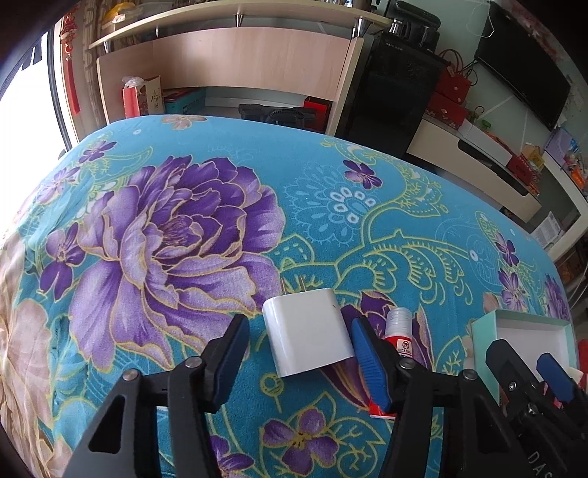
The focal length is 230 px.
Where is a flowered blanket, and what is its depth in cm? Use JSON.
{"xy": [166, 226], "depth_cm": 15.6}
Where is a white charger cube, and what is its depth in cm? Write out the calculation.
Pixel: (305, 325)
Opposite edges: (269, 339), (343, 320)
Apparent size = √((343 - 269)² + (339 - 320)²) = 76 px
Actual size ≈ 4.2 cm
Depth = focal length · actual size / apparent size = 230 · 4.2 / 76 = 12.7 cm
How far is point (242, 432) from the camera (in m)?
0.09
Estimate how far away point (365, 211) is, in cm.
19.7
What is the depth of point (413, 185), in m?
0.24
